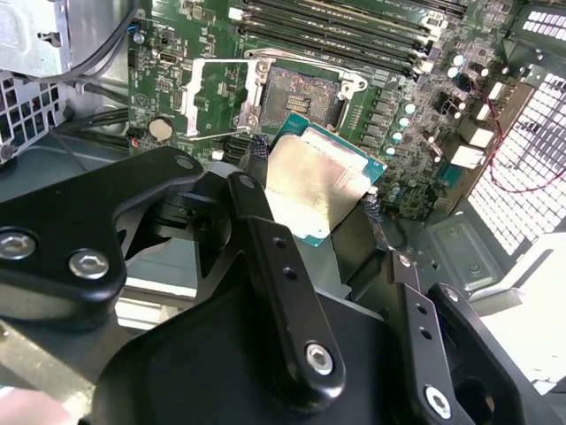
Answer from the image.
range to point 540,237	21.2 centimetres
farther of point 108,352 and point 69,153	point 69,153
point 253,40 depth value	27.2 centimetres
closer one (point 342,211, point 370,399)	point 370,399
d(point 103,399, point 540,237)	24.5 centimetres
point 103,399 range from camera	5.1 centimetres
